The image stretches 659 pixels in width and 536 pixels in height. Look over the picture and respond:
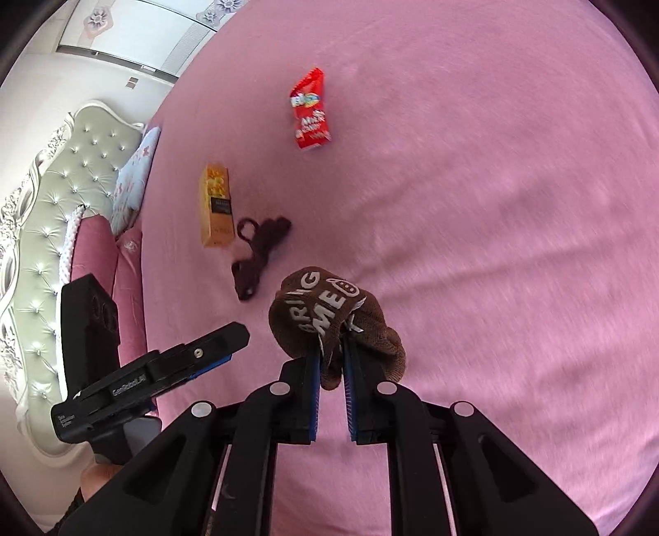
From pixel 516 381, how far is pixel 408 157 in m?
0.172

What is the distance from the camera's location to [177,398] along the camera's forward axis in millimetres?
435

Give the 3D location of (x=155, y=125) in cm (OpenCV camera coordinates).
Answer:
(-95.7, -83.8, 96.5)

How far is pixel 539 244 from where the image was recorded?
0.112 metres

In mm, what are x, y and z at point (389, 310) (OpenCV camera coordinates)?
(42, 23, 173)

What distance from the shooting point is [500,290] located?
128 millimetres

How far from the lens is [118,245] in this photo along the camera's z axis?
62.2cm

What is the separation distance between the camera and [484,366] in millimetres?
129

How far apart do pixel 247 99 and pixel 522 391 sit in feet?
1.637

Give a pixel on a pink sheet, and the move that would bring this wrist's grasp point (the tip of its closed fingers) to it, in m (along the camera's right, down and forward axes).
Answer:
(494, 206), offset (0.104, -0.081, 0.002)

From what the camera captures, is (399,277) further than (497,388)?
Yes

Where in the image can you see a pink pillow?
[97, 256]

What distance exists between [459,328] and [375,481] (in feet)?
0.483

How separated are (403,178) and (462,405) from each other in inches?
6.18

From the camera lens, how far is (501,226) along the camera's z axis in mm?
129

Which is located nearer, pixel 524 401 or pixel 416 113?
pixel 524 401

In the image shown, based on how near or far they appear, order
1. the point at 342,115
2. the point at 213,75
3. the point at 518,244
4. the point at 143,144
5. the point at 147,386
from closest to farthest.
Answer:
the point at 147,386
the point at 518,244
the point at 342,115
the point at 213,75
the point at 143,144

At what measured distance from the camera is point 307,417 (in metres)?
0.066

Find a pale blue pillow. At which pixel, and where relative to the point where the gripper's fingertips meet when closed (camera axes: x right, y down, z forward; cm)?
[134,177], offset (-82.9, -45.8, 65.0)

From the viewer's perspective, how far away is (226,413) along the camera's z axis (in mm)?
67
